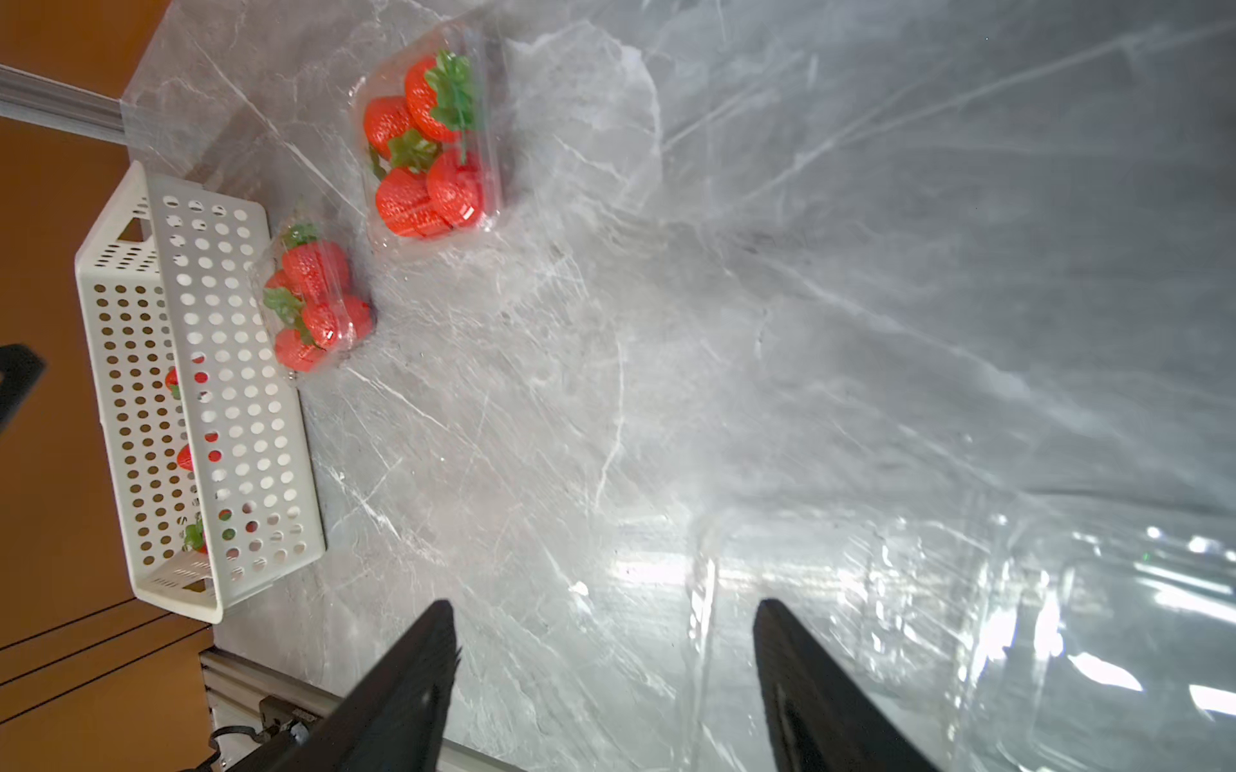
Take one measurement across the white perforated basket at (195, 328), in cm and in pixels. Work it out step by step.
Real size ~ 32.0 cm
Edges: (157, 175), (234, 602)
Size in the image = sqrt((234 - 157)**2 + (602 - 175)**2) = 434 px
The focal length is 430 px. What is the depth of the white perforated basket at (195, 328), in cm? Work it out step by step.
Depth = focal length * real size / size in the image = 430 * 32.0 / 434 = 31.7 cm
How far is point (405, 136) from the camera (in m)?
0.248
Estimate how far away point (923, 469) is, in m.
0.163
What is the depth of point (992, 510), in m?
0.154
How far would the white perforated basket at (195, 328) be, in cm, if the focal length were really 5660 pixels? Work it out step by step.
Depth = focal length * real size / size in the image = 5660 * 32.0 / 434 = 417.3 cm
